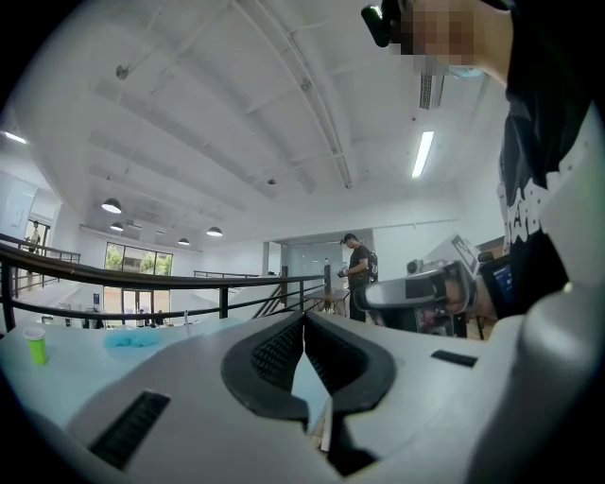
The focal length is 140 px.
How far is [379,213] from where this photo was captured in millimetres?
3604

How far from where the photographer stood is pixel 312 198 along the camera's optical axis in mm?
4500

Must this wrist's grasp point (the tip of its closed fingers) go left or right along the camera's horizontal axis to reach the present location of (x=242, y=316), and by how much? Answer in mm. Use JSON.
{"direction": "left", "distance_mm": 1322}

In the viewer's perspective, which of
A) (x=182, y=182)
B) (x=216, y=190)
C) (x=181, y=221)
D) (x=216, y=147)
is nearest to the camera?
(x=216, y=147)

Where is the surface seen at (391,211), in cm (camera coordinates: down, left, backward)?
(-83.0, -237.3, -346.9)

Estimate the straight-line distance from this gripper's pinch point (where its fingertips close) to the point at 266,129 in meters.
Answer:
3.358

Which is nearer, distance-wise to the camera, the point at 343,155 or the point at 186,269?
the point at 343,155

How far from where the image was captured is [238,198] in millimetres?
5038

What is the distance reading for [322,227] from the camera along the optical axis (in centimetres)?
425.9

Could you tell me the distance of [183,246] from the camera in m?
5.632

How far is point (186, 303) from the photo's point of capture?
5.875m

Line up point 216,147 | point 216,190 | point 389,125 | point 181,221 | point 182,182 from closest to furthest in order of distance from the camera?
1. point 389,125
2. point 216,147
3. point 182,182
4. point 216,190
5. point 181,221

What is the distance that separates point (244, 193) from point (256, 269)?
2.814 metres

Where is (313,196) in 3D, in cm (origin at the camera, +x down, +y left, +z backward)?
(-148.1, -31.7, -449.2)

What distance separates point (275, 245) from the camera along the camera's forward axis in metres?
6.085

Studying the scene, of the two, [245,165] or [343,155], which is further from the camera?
[245,165]

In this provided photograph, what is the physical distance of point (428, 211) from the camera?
305.0cm

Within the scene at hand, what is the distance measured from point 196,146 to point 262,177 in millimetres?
1979

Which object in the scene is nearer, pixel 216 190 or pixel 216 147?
pixel 216 147

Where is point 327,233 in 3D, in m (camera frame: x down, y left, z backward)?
(-0.268, -0.710, -4.198)

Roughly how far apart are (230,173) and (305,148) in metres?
2.308

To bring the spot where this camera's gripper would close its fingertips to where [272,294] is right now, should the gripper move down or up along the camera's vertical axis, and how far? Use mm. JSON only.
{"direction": "down", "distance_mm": 1444}

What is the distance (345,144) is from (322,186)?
1.925 metres

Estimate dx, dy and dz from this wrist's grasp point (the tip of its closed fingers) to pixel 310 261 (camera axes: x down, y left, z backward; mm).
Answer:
(744, -281, -5750)

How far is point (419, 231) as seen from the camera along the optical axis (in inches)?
123.28

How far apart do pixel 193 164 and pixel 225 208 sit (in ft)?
7.977

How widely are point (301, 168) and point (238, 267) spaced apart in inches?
171.82
